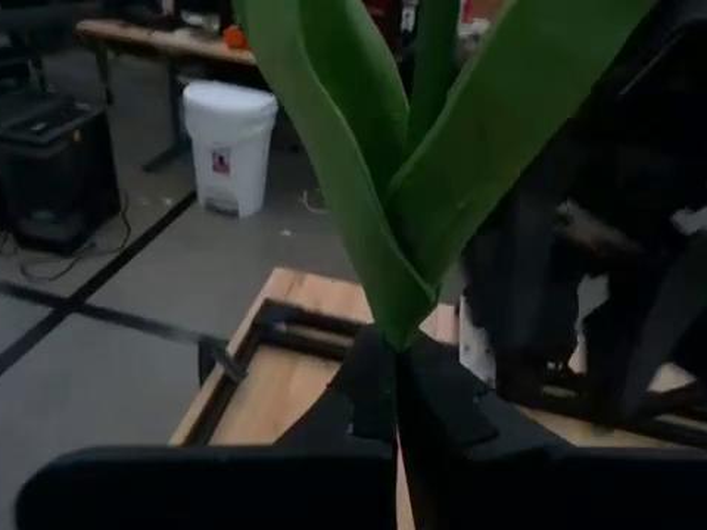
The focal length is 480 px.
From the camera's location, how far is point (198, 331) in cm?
179.9

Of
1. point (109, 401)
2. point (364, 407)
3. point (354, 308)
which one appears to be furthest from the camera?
point (109, 401)

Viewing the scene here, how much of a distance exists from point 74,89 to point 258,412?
373.4 centimetres

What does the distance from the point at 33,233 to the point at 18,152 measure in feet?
1.220

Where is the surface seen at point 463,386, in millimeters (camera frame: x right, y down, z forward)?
(17, 19, 74)

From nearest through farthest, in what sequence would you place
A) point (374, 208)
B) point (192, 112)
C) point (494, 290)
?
point (374, 208), point (494, 290), point (192, 112)

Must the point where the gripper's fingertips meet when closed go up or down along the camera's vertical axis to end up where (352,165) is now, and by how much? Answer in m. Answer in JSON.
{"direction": "up", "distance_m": 0.039}

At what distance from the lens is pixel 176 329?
1798mm

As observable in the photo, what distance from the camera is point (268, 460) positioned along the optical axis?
0.035 metres

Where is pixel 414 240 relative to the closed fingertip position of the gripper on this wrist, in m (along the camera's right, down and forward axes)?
(0.001, -0.025, -0.015)

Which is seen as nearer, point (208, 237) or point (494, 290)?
point (494, 290)

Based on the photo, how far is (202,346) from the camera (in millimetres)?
610

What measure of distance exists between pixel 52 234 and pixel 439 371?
2.350 metres

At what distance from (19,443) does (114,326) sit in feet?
1.667

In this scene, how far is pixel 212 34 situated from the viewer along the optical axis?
8.125 feet

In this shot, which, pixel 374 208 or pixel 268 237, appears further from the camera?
pixel 268 237

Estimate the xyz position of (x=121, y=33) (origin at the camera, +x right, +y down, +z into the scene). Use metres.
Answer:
(-1.152, -1.152, 2.371)

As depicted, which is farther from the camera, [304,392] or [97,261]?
[97,261]

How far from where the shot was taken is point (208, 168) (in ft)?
7.863

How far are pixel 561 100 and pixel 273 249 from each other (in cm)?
227.1

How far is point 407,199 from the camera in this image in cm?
9.2

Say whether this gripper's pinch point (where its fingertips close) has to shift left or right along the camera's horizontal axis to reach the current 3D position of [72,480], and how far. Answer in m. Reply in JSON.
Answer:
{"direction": "left", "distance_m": 0.031}

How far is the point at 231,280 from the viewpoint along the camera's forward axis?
2.076m

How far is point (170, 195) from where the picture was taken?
2.592 m

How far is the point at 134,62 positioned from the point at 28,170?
293.4cm

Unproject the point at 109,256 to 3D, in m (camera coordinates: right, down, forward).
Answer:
(-1.069, -0.035, 2.093)

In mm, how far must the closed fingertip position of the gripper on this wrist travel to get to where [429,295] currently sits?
20
